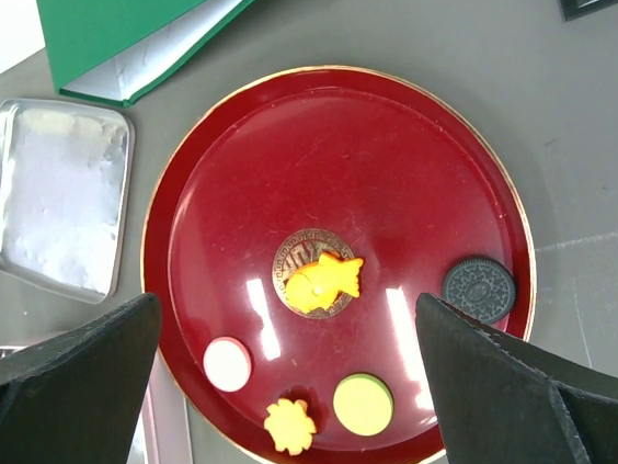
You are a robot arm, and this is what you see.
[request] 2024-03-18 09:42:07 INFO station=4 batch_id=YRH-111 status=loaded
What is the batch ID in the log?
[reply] YRH-111
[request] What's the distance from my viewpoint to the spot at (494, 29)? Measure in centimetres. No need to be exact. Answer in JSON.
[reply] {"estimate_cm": 29}
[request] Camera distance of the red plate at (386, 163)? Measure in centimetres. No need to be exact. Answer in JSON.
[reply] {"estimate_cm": 31}
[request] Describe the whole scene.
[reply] A shiny red round plate with a gold rim sits on a grey surface, holding a few small items such as an orange fish shape and a dark round cookie. A silver metal tray and a green box-like object are to the left, and two dark gripper fingers reach in from the bottom.
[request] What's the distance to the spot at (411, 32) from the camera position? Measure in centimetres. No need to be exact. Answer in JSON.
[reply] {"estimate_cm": 31}
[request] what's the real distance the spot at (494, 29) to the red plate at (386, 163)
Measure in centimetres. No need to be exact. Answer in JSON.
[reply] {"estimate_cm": 11}
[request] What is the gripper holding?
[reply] The gripper's fingers are open and not holding anything.
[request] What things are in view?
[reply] A red plate, an orange fish shape, a yellow flower-like shape, a dark cookie, a green disc, a pink-and-white disc, a metal tray, a green box-like object and two gripper fingers are in view.
